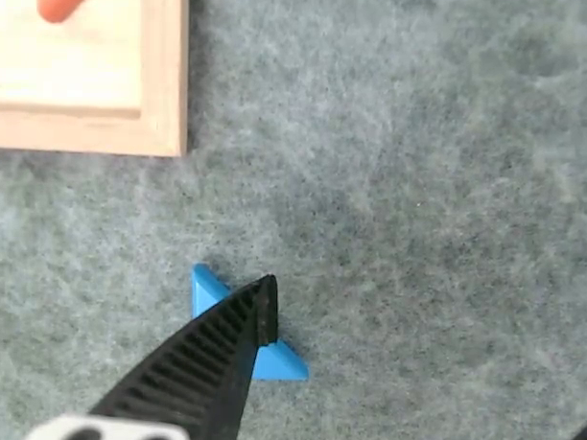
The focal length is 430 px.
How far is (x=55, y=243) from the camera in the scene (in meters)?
0.137

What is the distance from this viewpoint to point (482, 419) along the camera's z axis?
0.503ft

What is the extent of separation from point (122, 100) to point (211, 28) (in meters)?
0.033

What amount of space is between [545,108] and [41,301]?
6.66 inches

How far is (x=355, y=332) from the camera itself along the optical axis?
146 mm

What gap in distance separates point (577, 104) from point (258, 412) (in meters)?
0.143

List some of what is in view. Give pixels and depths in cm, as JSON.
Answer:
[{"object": "blue triangle", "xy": [280, 361], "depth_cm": 13.9}]

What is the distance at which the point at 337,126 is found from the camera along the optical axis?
13.3 centimetres

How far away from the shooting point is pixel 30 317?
141 millimetres

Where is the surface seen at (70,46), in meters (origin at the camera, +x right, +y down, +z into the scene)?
(-0.065, -0.050, 0.127)

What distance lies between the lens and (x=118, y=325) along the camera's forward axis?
0.143 m

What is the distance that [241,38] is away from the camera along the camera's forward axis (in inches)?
5.02

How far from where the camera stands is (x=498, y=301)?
0.145 metres

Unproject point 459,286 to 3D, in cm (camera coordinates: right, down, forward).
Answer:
(5.5, 2.2, 14.4)

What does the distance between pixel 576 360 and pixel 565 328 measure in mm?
14
